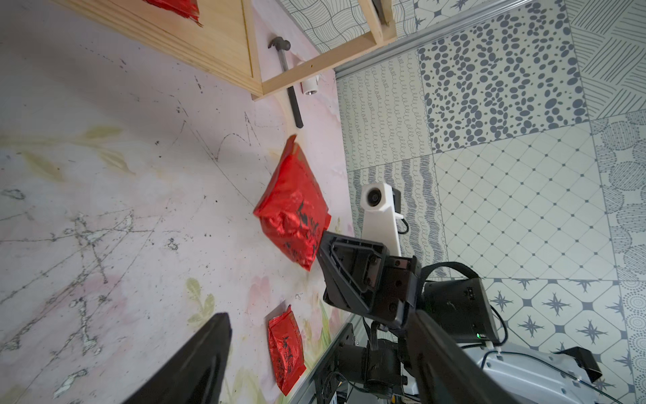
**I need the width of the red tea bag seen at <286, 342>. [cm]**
5.0

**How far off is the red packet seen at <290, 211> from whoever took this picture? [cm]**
12.8

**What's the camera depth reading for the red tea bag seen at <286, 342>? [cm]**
34.0

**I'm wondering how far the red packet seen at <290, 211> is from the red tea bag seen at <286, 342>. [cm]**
29.2

